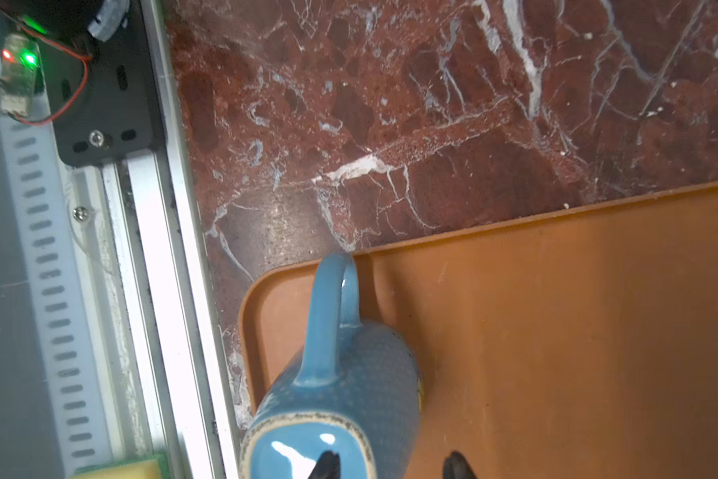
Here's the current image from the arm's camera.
In OpenGL-style texture coordinates with v = 0 at the bottom of the image, which has the smaller v, the handle at 334,304 or the mug at 340,403? Answer in JSON.
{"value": "the mug"}
If you cropped rows off the bottom of the photo one at a time, which of the mug at 340,403 or the handle at 334,304 would disappear first? Answer in JSON.
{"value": "the mug"}
